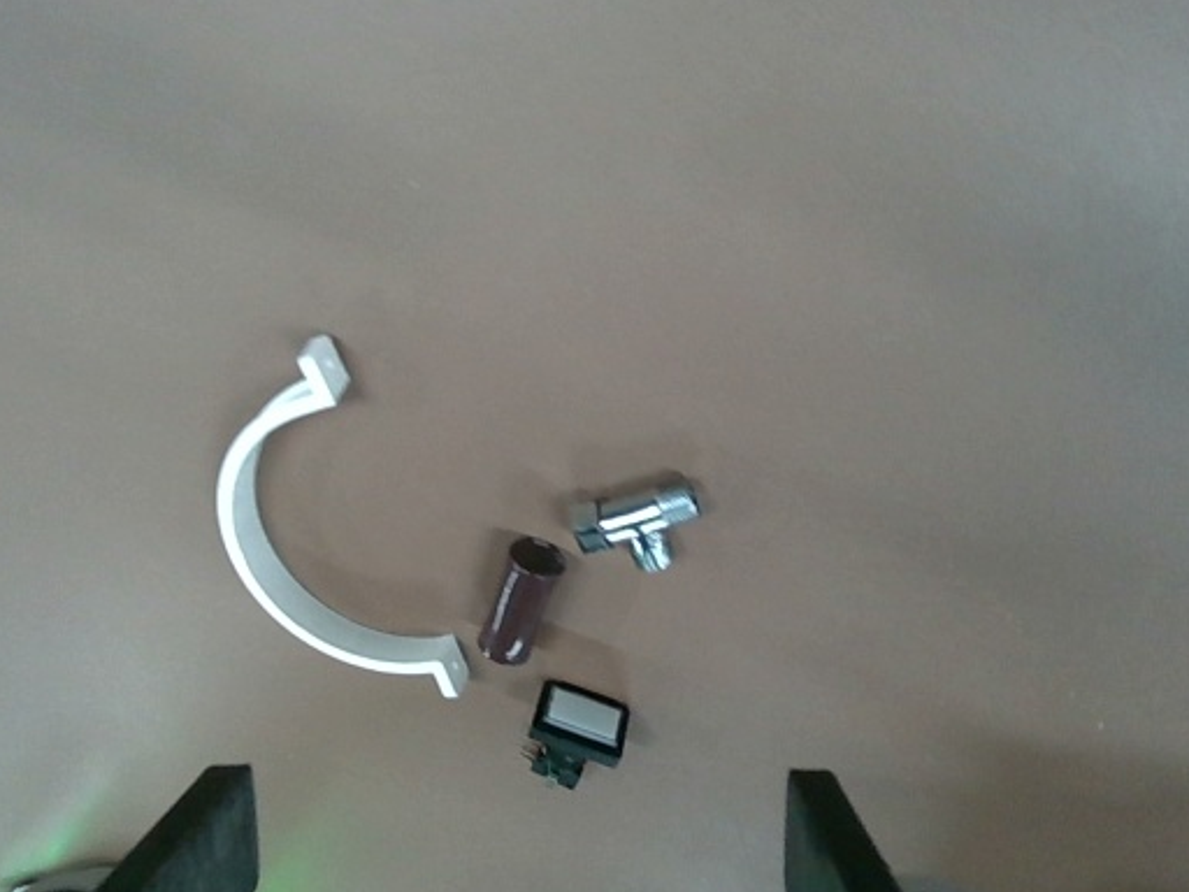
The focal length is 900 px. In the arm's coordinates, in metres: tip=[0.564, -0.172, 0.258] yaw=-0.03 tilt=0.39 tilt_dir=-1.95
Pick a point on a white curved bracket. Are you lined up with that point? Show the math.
White curved bracket: at (319, 626)
Spot straight below the gripper: (633, 361)
Offset right in the image ≈ -0.166 m
Offset up in the image ≈ -0.150 m
Image right, in the arm's axes = (cos(yaw), sin(yaw)) = (cos(-0.03), sin(-0.03)) = (1.000, -0.030)
Image up, in the arm's axes = (-sin(yaw), cos(yaw)) = (0.030, 1.000)
Move = offset right × image right + offset up × image up = -0.166 × (1.000, -0.030) + (-0.150) × (0.030, 1.000) = (-0.171, -0.145) m
New position = tip + move = (0.564, -0.172) + (-0.171, -0.145) = (0.393, -0.317) m
Length of the move = √((-0.171)² + (-0.145)²) = 0.224 m
Lined up (within 0.02 m)? 0.224 ≥ 0.02, so no
